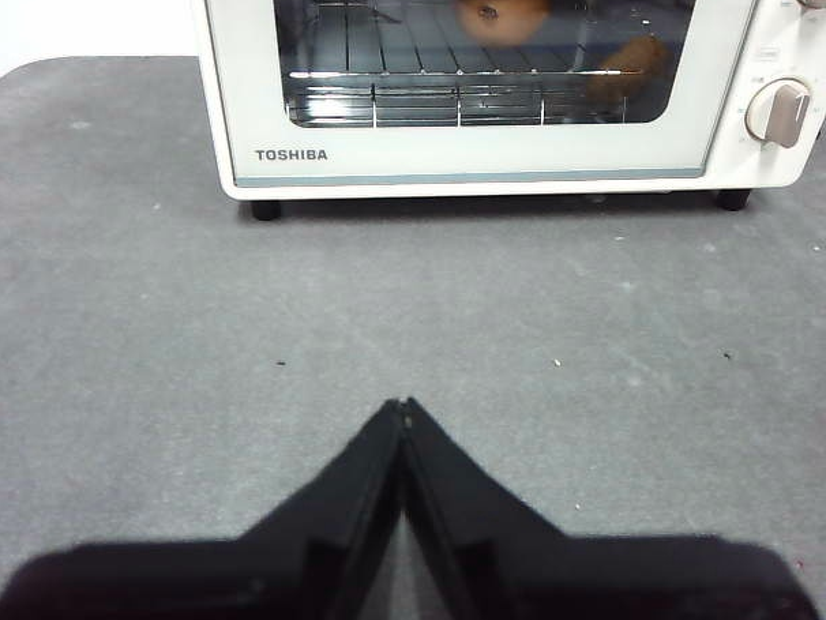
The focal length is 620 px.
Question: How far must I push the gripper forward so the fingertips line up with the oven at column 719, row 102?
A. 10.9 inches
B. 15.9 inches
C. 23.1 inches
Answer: A.

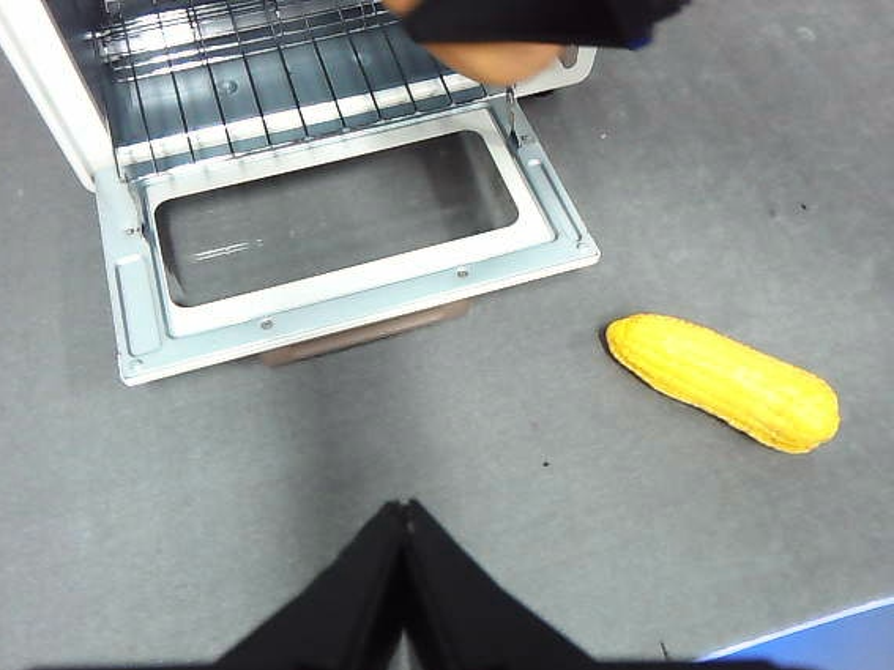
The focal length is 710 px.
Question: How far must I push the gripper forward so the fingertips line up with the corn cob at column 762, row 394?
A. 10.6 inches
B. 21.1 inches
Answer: A.

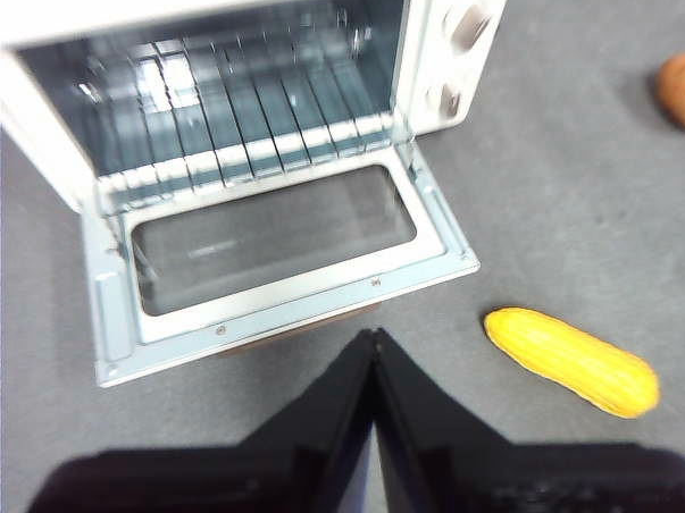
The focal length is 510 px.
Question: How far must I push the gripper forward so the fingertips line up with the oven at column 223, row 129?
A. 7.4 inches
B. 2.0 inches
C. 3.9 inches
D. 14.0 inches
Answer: D.

